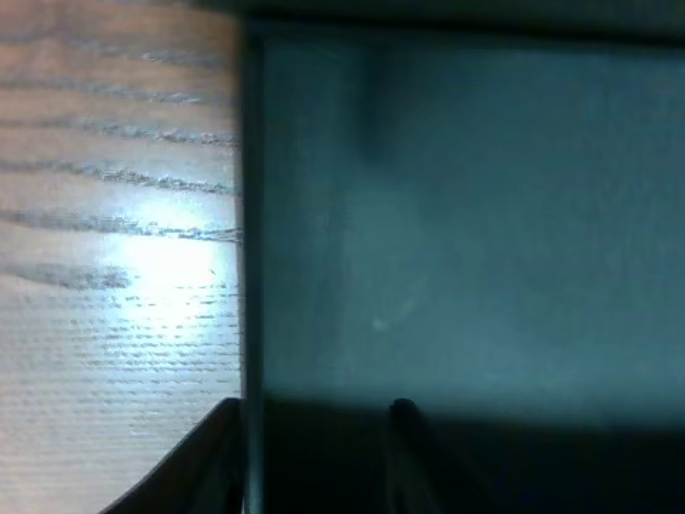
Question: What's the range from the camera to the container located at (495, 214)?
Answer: About 5.6 in.

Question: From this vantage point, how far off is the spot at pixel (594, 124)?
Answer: About 5.3 in.

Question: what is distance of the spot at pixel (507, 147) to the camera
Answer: About 5.3 in.

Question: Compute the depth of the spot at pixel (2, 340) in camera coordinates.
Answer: About 5.6 in.

